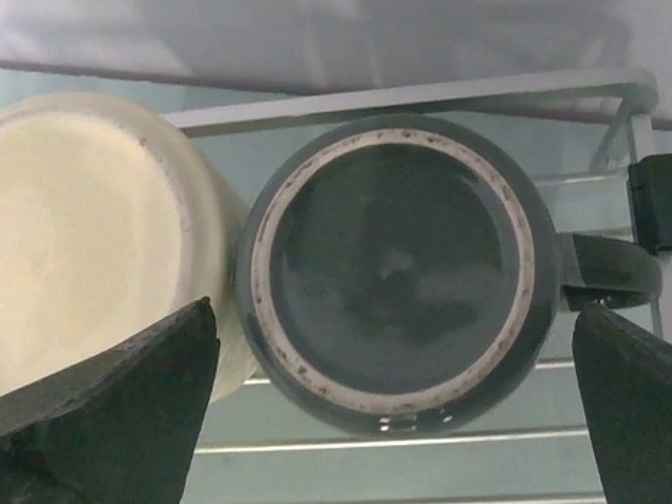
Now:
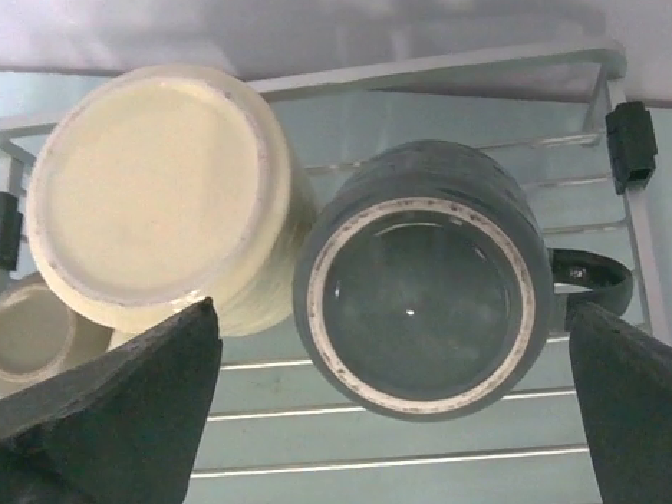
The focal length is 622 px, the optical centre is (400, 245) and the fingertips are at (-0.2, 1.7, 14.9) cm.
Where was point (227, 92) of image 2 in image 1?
[143, 138]
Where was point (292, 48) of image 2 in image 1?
[253, 51]
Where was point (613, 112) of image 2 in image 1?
[639, 163]
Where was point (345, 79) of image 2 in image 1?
[303, 111]
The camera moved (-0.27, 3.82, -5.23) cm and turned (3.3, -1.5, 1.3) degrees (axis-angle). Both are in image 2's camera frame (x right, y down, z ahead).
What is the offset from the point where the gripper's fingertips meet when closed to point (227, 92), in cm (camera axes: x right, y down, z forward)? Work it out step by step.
In image 1: (143, 138)
Lens distortion: small
With the camera's turn undone = (143, 138) rotated by (-3.3, 1.5, -1.3) degrees = (162, 181)
Disparity in y = 181 - 92 = 89 px
Pixels from centre = 181 - 245 = -64 px
Depth = (focal length * move down - pixels from centre * move ahead) / disparity = (622 * 3.82 - (-64) * (-5.23)) / 89 = (2376.04 - 334.72) / 89 = 2041.32 / 89 = 22.9 cm
Right of the camera = (x - centre x) * depth / focal length = (227 - 400) * 22.9 / 622 = -6.4 cm
Down from the camera = (y - centre y) * depth / focal length = (92 - 245) * 22.9 / 622 = -5.6 cm
From the fingertips = (right, down, depth) - fingertips = (-6.4, -5.6, 22.9) - (-0.2, 1.7, 14.9) = (-6.2, -7.3, 8.0) cm
Between the fingers? no
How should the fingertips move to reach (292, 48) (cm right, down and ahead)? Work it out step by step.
In image 1: (253, 51)
Lens distortion: small
With the camera's turn undone = (253, 51) rotated by (-3.3, 1.5, -1.3) degrees = (268, 94)
Disparity in y = 94 - 48 = 46 px
Pixels from centre = 94 - 245 = -151 px
Depth = (focal length * move down - pixels from centre * move ahead) / disparity = (622 * 3.82 - (-151) * (-5.23)) / 46 = (2376.04 - 789.73) / 46 = 1586.31 / 46 = 34.5 cm
Right of the camera = (x - centre x) * depth / focal length = (292 - 400) * 34.5 / 622 = -6.0 cm
Down from the camera = (y - centre y) * depth / focal length = (48 - 245) * 34.5 / 622 = -10.9 cm
From the fingertips = (right, down, depth) - fingertips = (-6.0, -10.9, 34.5) - (-0.2, 1.7, 14.9) = (-5.8, -12.6, 19.6) cm
Between the fingers? no
